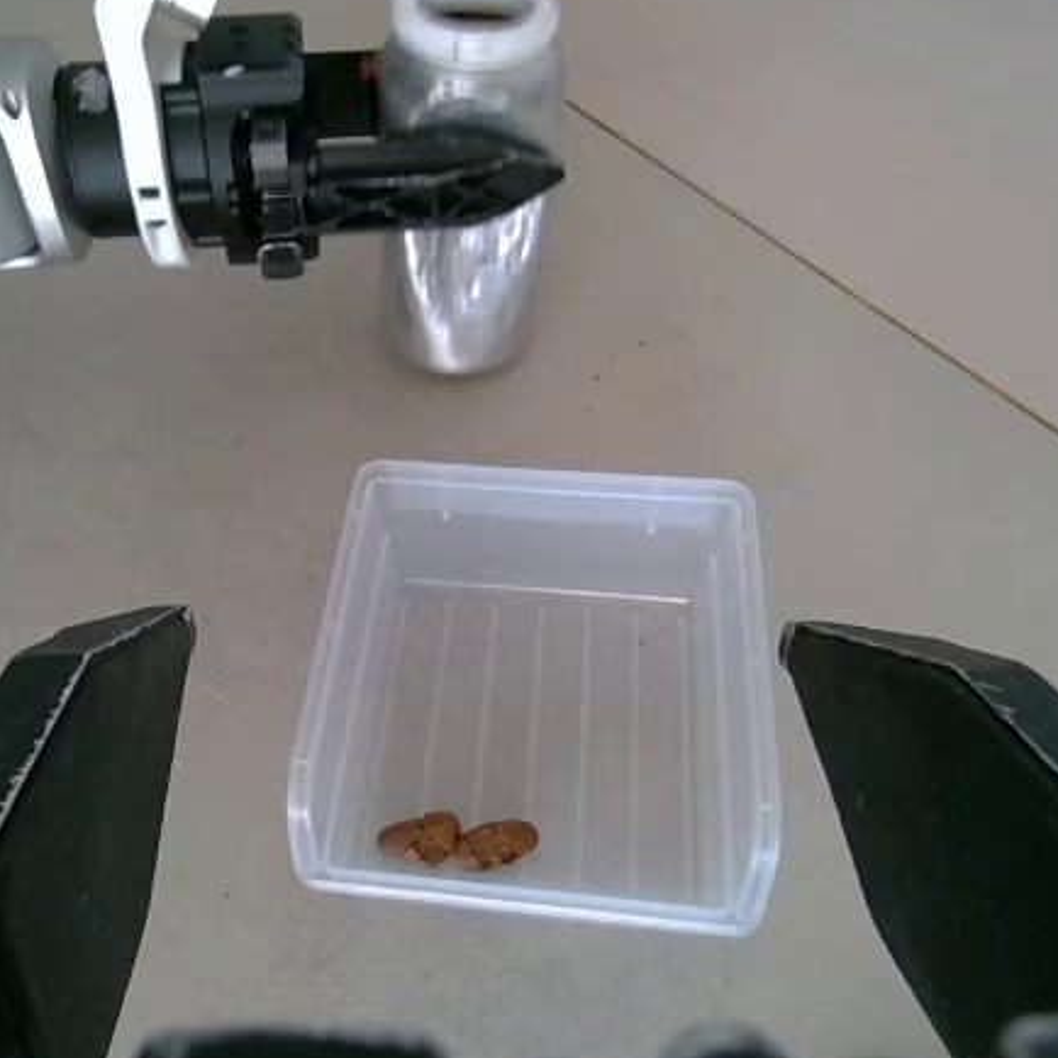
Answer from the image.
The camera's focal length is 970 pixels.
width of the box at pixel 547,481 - 10.7 cm
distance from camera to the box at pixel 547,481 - 25.7 cm
